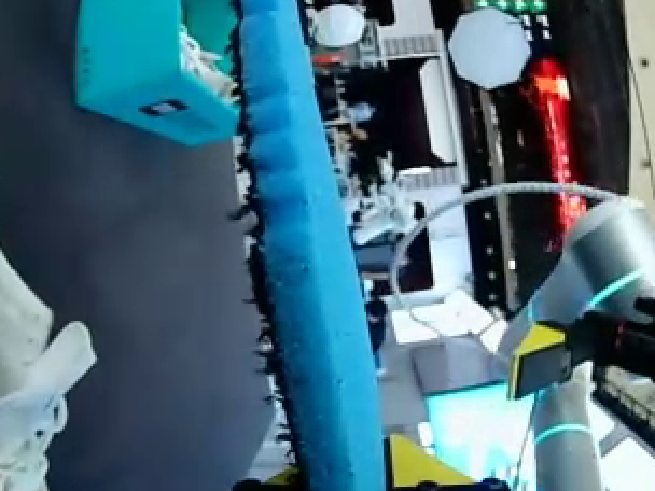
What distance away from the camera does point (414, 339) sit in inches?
266.35

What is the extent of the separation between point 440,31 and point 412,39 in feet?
1.656

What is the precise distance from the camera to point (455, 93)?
6792 mm

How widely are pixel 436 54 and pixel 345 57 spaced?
7.027 feet

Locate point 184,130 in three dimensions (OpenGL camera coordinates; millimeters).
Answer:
(-230, 183, -685)

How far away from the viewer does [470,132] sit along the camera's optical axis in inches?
267.76

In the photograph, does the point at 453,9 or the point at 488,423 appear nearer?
the point at 488,423

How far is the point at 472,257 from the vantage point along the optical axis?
6.997 meters

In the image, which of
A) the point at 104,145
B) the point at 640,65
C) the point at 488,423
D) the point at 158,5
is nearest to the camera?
the point at 158,5

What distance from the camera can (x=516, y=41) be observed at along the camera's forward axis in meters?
4.412

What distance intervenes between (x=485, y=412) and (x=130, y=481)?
5.053 ft

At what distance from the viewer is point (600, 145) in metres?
5.491

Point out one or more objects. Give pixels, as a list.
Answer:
- insole [317,296]

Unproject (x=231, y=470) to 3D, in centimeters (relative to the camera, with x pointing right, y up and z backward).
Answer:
(-18.3, -40.5, -74.7)

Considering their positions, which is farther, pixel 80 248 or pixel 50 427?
pixel 80 248

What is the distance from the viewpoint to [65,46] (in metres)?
0.424

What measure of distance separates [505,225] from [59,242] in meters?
6.924

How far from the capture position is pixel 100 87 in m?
0.445
